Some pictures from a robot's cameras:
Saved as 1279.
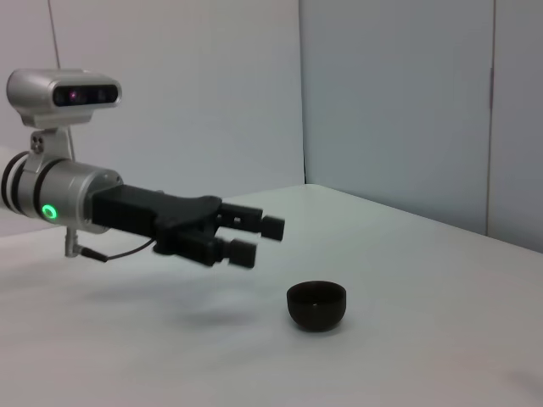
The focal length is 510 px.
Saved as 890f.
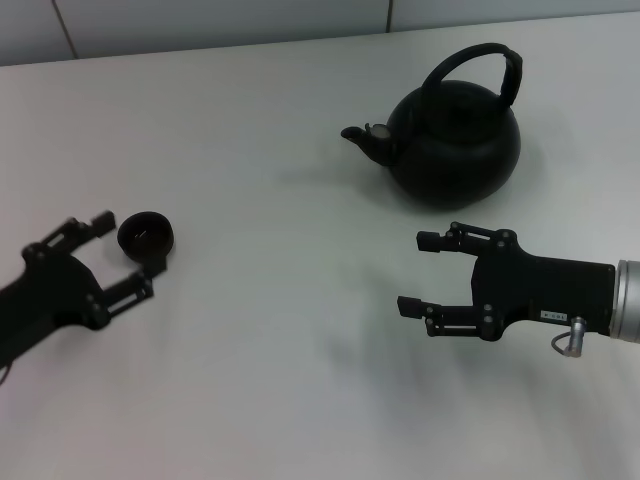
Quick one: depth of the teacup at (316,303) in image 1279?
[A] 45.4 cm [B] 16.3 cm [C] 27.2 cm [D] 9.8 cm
[A] 45.4 cm
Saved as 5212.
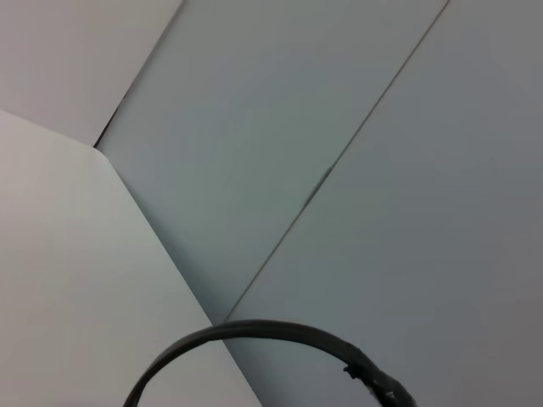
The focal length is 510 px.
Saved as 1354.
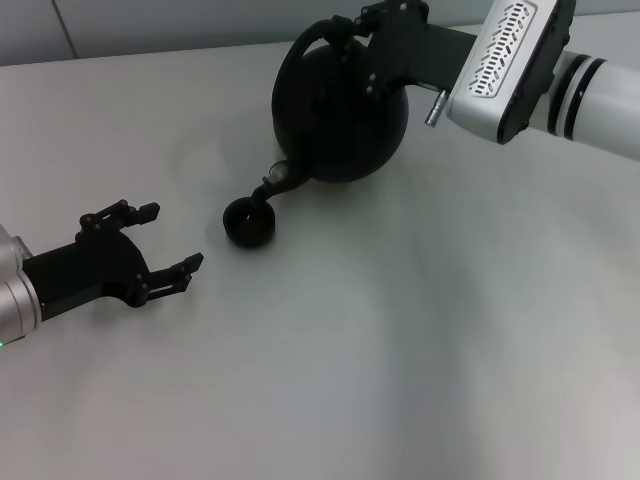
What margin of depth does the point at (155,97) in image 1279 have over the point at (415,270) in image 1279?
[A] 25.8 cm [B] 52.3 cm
[A] 25.8 cm
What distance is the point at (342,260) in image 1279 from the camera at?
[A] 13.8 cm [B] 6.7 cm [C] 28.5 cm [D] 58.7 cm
[D] 58.7 cm
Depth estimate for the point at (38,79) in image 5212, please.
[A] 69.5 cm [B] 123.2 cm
[A] 69.5 cm
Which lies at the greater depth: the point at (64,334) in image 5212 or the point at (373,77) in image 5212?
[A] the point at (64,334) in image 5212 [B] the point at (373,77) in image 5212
[B] the point at (373,77) in image 5212
